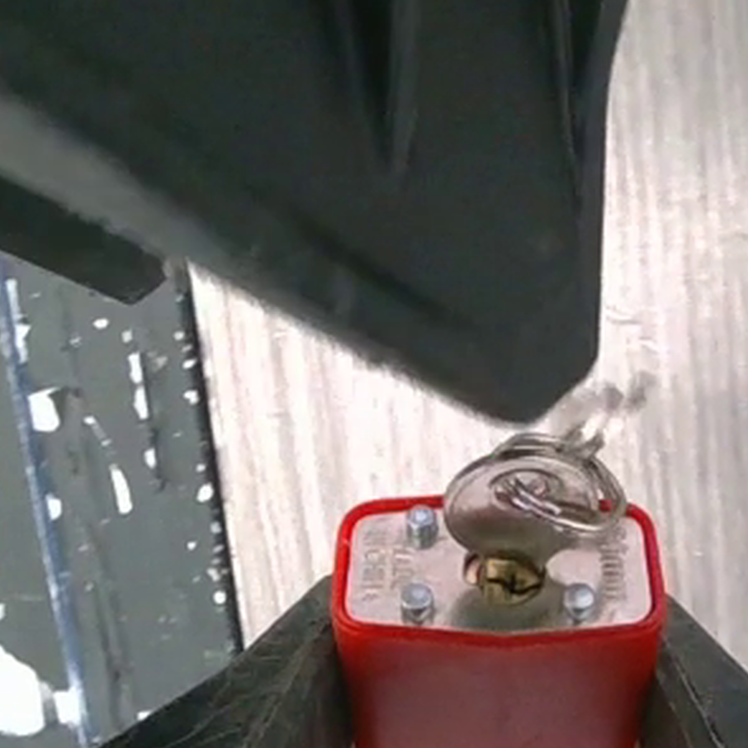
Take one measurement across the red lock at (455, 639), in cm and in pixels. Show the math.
Actual span ≈ 3.3 cm
Opposite edges: (336, 635), (661, 648)
Span in pixels = √((661 - 336)² + (648 - 635)²) = 325 px
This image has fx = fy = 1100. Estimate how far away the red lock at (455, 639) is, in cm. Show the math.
Distance from the camera = focal length · actual span / span in pixels = 1100 · 3.3 / 325 = 11.2 cm
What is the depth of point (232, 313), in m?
0.293
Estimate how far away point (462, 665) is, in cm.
11.2
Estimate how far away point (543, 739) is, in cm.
12.1
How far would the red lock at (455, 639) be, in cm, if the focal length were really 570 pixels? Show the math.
Distance from the camera = focal length · actual span / span in pixels = 570 · 3.3 / 325 = 5.8 cm
